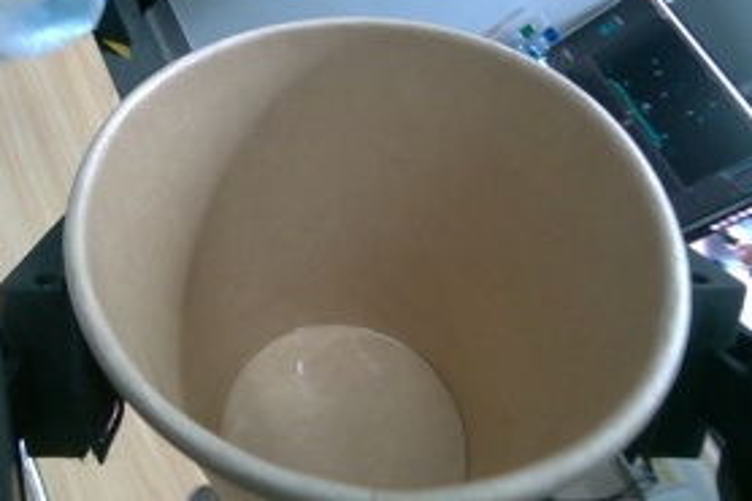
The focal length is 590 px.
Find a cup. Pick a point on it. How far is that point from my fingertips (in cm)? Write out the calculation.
Where the fingertips would meet: pixel (337, 210), depth ~ 11.2 cm
Cup: pixel (377, 261), depth ~ 13.6 cm
Forward = object depth - fingertip depth = 13.6 - 11.2 = 2.4 cm
Right of the fingertips ~ 1.1 cm
Down from the fingertips ~ 1.3 cm
Straight-line distance = sqrt(forward**2 + right**2 + down**2) = sqrt(2.4**2 + 1.1**2 + 1.3**2) = 2.9 cm
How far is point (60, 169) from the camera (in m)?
0.450
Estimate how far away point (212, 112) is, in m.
0.094
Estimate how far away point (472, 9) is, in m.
1.418
